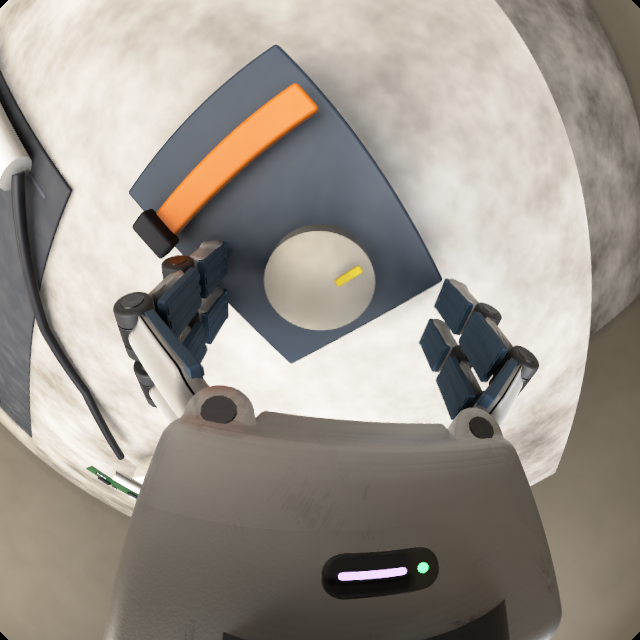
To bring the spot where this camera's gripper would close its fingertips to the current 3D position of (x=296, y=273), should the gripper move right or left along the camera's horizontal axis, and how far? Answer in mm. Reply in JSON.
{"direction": "left", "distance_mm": 18}

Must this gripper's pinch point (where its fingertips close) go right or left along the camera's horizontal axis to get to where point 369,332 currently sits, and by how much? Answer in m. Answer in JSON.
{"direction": "right", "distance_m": 0.032}

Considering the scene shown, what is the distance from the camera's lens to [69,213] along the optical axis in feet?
0.504

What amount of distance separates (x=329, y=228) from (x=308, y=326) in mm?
50

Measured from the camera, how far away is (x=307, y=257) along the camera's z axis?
0.114 meters

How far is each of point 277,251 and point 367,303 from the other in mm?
51

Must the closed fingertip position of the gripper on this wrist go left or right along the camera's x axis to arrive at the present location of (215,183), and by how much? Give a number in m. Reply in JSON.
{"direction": "left", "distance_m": 0.053}

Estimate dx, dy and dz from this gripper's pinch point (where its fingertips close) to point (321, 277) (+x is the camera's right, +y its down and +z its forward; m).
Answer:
(-0.007, -0.005, -0.032)

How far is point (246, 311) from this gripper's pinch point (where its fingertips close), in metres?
0.052

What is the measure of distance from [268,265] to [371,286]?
5.0 cm

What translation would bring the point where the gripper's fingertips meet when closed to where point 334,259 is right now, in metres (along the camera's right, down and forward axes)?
(-0.001, -0.013, -0.034)

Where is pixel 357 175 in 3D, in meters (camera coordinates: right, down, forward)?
(0.017, -0.066, 0.110)

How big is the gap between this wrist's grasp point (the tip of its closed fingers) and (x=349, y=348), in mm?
88

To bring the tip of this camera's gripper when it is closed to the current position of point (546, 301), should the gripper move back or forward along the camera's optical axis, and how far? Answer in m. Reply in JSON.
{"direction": "forward", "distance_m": 0.042}

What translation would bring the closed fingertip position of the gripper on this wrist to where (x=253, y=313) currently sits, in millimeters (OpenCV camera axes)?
(-47, 10, 7)

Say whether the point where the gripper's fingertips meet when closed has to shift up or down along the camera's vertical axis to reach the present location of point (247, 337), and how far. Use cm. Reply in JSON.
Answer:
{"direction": "down", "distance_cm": 2.8}

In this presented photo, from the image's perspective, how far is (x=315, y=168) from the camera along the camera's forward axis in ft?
0.357

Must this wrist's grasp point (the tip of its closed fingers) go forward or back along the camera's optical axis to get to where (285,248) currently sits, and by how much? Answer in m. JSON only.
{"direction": "back", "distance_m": 0.032}

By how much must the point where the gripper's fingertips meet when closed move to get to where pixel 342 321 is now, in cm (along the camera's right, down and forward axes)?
(0.4, 1.4, -1.4)

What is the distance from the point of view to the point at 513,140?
12.1 cm
